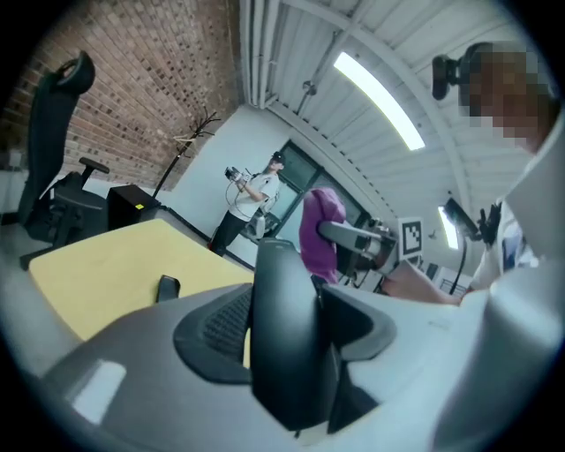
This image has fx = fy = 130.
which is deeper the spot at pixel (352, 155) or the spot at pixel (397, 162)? The spot at pixel (352, 155).
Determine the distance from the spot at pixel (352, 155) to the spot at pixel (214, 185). 253 cm.
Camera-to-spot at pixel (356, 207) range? 306 cm.
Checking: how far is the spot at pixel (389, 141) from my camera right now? 136 cm.
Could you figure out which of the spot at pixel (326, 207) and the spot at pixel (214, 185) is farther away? The spot at pixel (214, 185).
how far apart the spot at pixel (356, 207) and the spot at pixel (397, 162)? 161 cm.
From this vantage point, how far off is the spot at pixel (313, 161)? 267 cm.
